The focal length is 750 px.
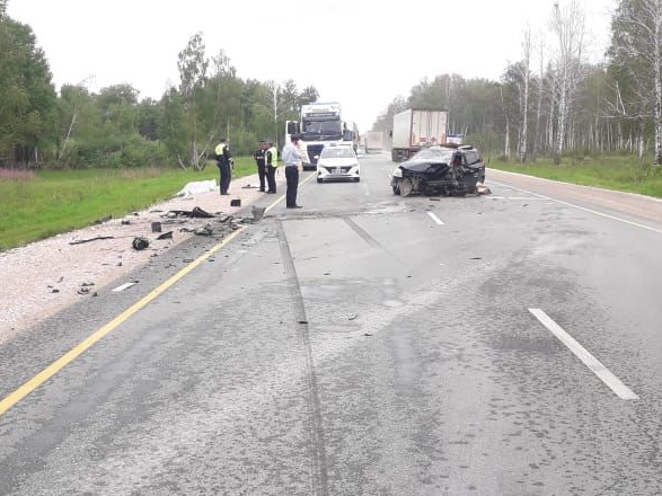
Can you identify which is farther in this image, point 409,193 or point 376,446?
point 409,193

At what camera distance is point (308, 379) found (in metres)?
5.87

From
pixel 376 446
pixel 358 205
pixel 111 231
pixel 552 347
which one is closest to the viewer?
pixel 376 446

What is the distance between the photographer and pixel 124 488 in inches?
153

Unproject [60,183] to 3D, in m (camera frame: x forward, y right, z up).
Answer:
(43.33, -15.96, 3.82)

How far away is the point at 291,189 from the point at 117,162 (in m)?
57.7

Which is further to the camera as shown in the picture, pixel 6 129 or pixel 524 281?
pixel 6 129

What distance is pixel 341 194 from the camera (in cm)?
2709

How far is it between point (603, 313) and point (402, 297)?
2.26m

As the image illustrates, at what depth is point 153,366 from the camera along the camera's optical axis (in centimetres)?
618

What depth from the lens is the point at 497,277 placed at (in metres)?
10.5

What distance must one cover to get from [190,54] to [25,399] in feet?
183

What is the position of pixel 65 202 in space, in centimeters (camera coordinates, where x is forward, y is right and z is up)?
(3079, -1110, 191)

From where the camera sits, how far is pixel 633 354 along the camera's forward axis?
6651mm

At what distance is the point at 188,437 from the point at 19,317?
4.52 metres

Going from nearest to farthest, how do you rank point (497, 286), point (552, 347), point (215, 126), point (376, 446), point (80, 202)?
1. point (376, 446)
2. point (552, 347)
3. point (497, 286)
4. point (80, 202)
5. point (215, 126)

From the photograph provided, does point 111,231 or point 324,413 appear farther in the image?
point 111,231

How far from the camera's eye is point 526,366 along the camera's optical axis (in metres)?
6.25

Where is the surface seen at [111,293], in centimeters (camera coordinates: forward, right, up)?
(967, -287, -60)

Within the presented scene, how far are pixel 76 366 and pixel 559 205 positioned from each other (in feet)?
60.7

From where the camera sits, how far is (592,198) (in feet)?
83.8

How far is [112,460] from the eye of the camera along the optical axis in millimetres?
4247

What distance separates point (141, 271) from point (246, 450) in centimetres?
751
